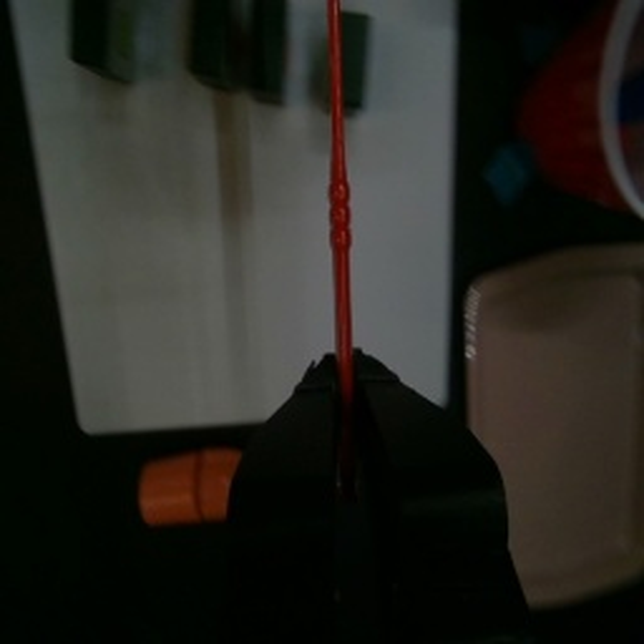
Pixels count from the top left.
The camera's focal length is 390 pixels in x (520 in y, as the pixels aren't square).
The distance between the camera and pixel (56,56) comes out to 0.22 m.
In the comparison between pixel (74,137) and pixel (272,438), the closer to the camera is pixel (272,438).
Comparing pixel (401,421) and pixel (353,61), the more distant object is pixel (353,61).
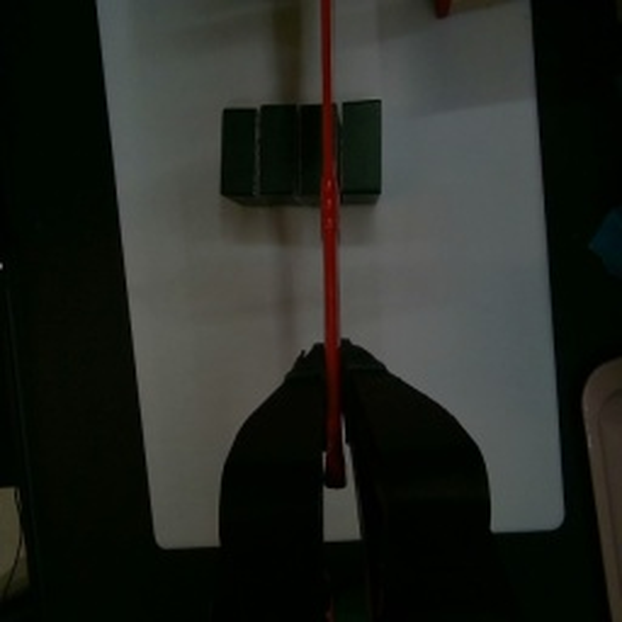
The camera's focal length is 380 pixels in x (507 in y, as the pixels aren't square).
The distance between the camera and pixel (496,212) comes out to 0.21 m.
In the comparison between pixel (484,120) and pixel (438,484), the closer to the camera is pixel (438,484).
Comparing pixel (589,516) and pixel (110,511), the more distant object is pixel (110,511).
